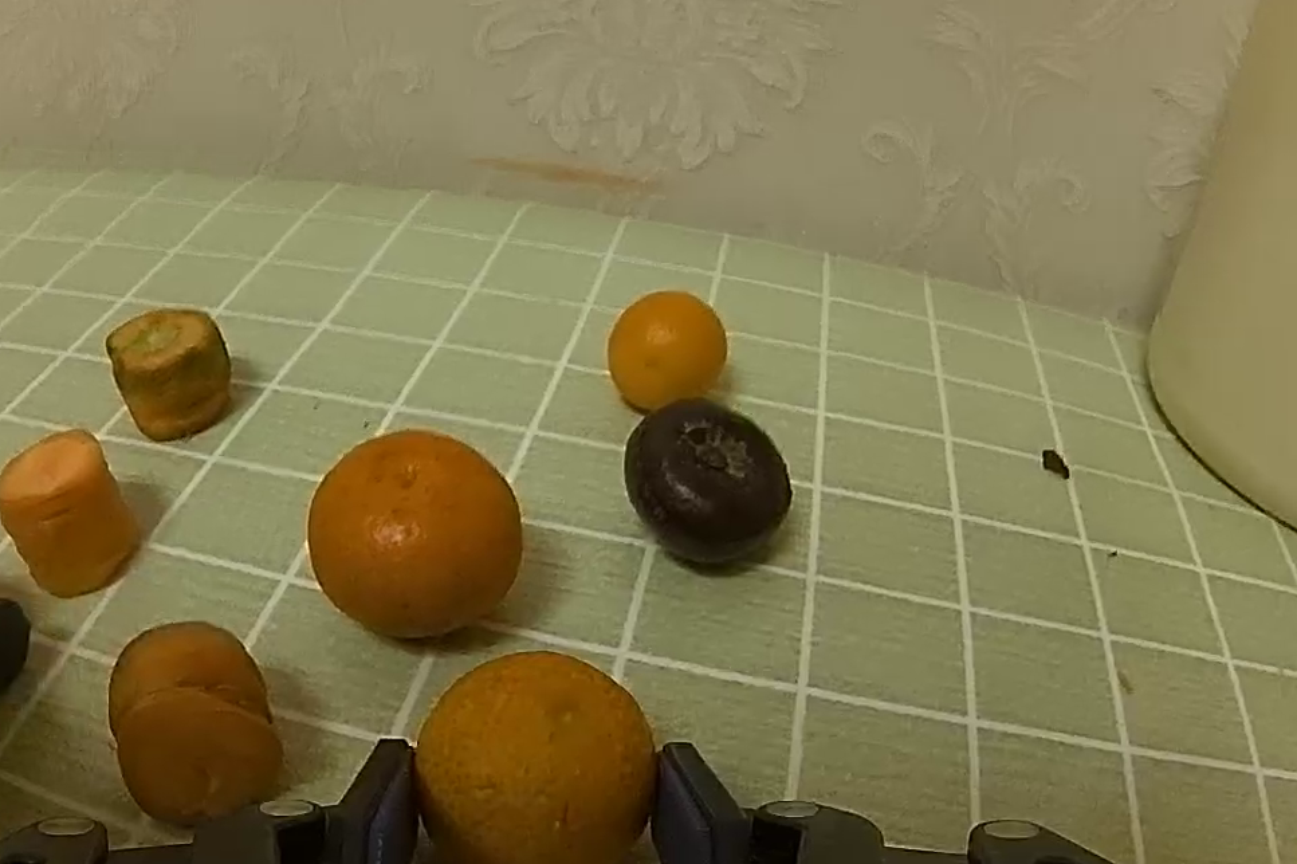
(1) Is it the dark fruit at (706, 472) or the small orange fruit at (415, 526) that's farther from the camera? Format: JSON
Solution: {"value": "dark fruit"}
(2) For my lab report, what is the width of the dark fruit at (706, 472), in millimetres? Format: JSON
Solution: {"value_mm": 36}
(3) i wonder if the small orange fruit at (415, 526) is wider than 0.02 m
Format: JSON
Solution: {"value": true}
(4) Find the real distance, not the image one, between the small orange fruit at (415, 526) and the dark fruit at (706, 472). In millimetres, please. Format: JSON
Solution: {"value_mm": 70}
